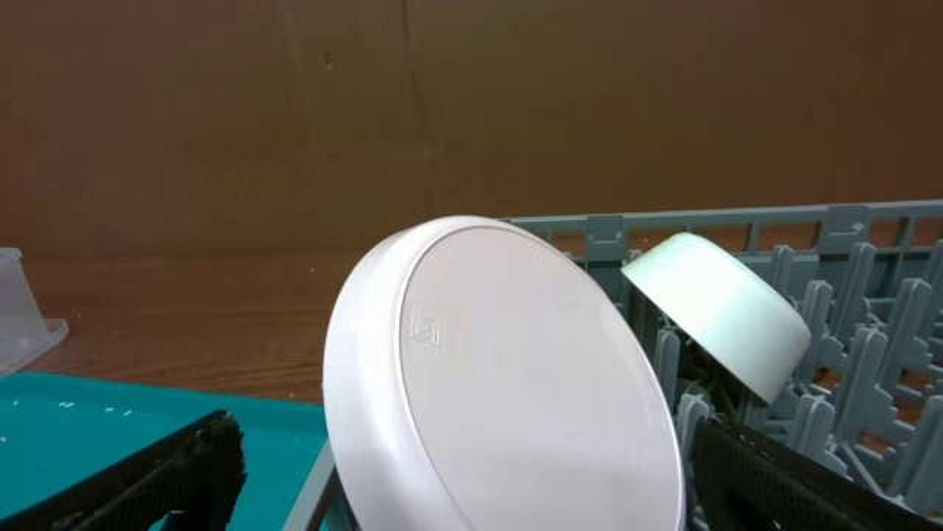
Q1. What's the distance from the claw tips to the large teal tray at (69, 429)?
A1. 43.6 centimeters

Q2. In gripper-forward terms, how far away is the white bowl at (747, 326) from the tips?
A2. 14.6 centimeters

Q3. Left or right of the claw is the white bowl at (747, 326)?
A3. Right

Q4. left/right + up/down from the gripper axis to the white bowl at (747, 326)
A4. 14.9 centimeters right, 6.5 centimeters down

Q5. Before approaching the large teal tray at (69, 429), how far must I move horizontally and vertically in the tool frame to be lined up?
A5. 31.8 centimeters left, 20.7 centimeters down

